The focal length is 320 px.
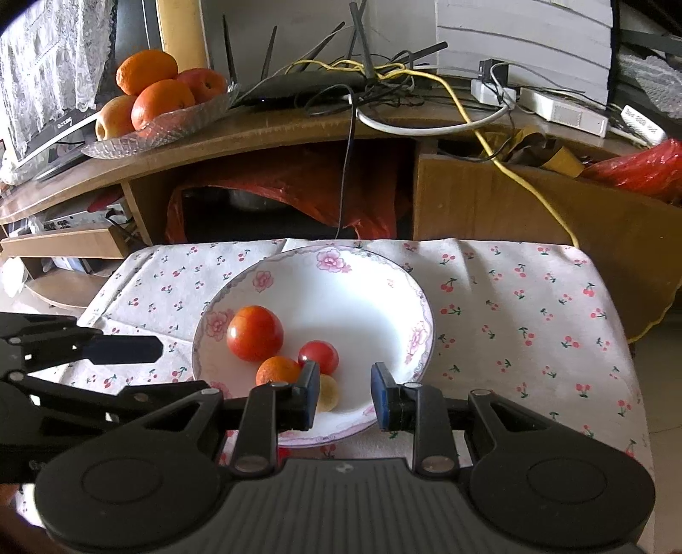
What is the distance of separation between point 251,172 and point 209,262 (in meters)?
0.16

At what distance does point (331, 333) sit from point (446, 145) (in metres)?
0.23

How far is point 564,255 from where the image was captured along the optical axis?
28.0cm

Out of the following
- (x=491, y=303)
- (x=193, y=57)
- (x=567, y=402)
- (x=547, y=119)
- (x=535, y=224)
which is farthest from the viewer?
(x=193, y=57)

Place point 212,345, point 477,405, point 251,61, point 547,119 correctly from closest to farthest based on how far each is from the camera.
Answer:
point 477,405 → point 212,345 → point 547,119 → point 251,61

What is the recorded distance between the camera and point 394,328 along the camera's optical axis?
0.25 metres

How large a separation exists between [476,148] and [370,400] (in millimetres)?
273

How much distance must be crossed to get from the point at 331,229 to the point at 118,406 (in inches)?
14.30

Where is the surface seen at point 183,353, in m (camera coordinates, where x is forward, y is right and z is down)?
(0.268, -0.150, 0.053)

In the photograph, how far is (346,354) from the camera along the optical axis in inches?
9.53

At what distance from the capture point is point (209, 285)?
33.0 cm

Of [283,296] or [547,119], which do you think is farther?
[547,119]

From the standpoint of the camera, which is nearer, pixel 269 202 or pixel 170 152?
pixel 170 152

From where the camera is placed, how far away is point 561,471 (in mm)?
44

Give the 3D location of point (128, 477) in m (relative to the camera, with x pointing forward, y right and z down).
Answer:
(0.042, -0.040, 0.034)

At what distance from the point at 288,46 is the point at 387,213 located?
0.44 meters

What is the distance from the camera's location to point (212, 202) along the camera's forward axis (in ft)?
1.51

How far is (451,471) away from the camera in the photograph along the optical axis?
0.05 meters

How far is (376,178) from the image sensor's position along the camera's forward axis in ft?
1.60

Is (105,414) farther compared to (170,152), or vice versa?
(170,152)

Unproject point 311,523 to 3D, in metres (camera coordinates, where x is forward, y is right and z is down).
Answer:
(0.040, -0.005, 0.036)

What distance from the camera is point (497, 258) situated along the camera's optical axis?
0.979ft

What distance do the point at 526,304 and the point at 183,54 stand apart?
63.5cm
